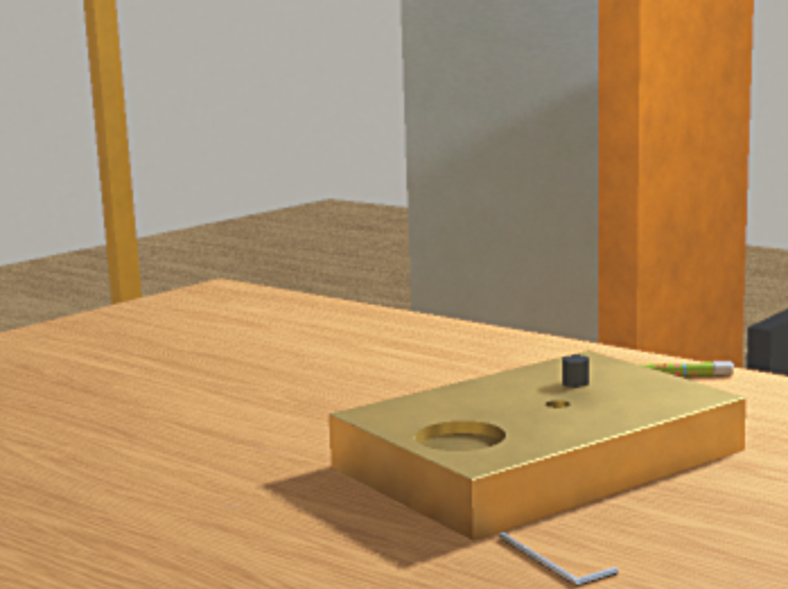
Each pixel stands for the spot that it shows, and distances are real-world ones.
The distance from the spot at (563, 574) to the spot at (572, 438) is 9.8 cm.
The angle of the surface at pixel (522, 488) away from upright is 0°.
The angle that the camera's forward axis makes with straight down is 77°.
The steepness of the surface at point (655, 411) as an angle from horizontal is 2°.
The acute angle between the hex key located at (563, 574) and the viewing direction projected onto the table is 28°.
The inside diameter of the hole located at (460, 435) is 4.6 cm.
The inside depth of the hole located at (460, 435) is 0.7 cm.
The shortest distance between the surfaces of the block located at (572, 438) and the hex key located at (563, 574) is 0.6 cm.
